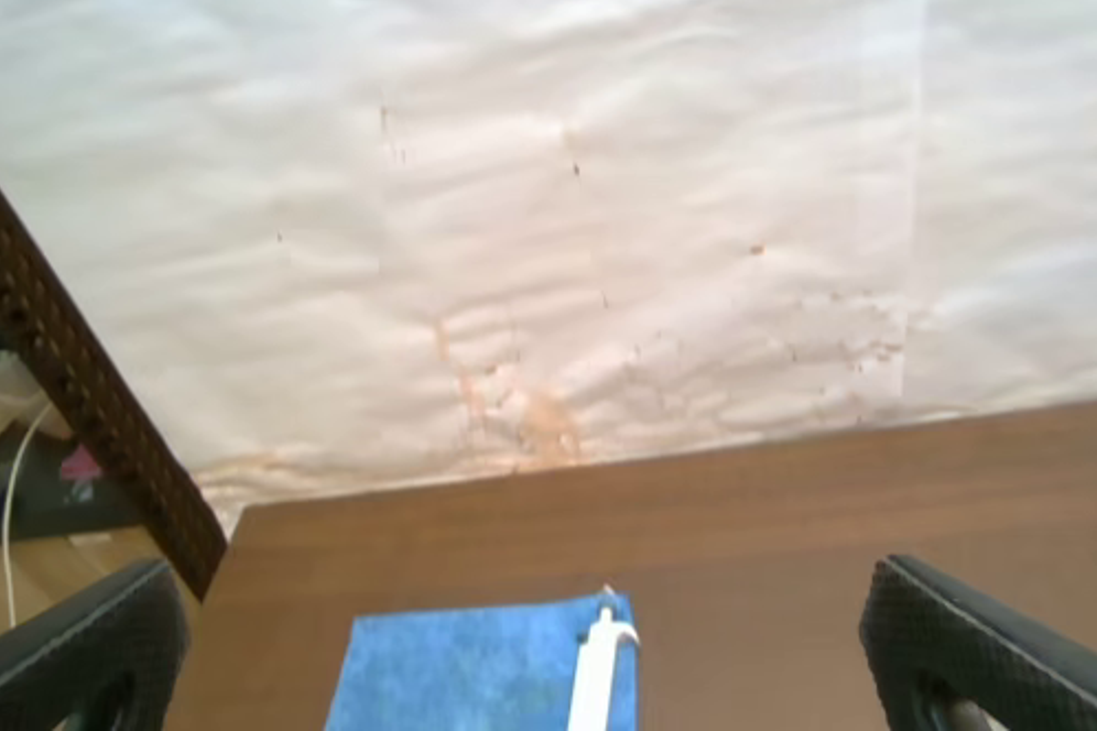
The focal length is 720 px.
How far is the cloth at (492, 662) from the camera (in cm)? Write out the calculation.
Actual size ≈ 23.5 cm
Edges: (344, 662), (576, 662)
Size in the image = 576 − 344 = 232 px
Distance from the camera = focal length × actual size / size in the image = 720 × 23.5 / 232 = 72.9 cm
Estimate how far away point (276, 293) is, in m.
0.765
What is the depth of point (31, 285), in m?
0.753
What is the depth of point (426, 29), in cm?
61.5
